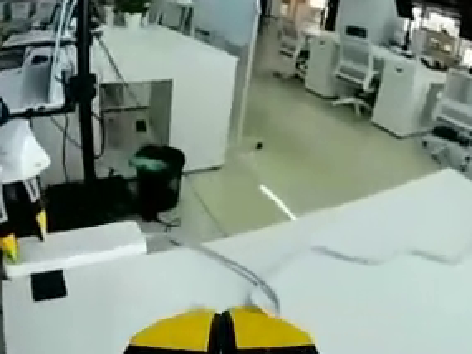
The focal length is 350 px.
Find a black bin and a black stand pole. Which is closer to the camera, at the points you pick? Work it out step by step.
Black bin: at (158, 162), depth ≈ 169.2 cm
Black stand pole: at (86, 85), depth ≈ 81.6 cm
Compare the depths: 81.6 < 169.2
Answer: black stand pole
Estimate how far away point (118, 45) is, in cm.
207.5
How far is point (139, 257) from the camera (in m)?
0.50
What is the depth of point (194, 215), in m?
1.85
